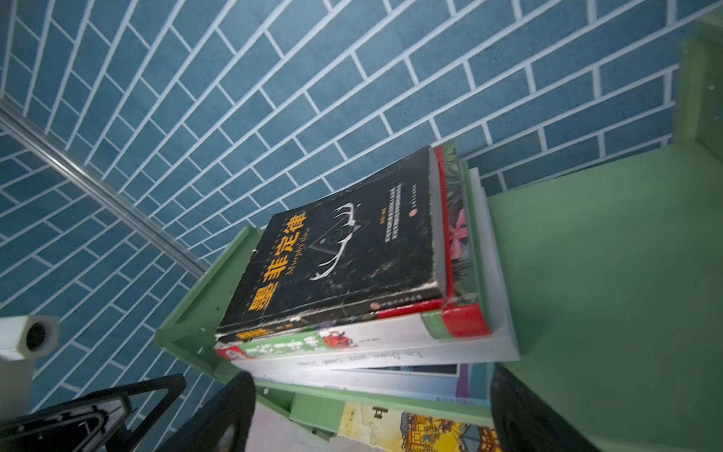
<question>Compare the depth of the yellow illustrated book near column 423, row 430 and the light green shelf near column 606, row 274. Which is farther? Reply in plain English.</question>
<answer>That would be the yellow illustrated book.</answer>
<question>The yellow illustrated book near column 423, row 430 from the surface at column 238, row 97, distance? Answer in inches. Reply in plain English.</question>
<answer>approx 20.6 in</answer>
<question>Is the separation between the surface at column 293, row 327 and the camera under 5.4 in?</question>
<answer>no</answer>
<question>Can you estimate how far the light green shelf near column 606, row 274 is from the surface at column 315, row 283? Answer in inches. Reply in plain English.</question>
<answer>Roughly 7.8 in.</answer>
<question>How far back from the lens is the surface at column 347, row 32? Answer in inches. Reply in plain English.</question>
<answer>Roughly 13.2 in from the viewpoint.</answer>
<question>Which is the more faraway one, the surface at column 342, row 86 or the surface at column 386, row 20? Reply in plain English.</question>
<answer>The surface at column 342, row 86 is further away.</answer>
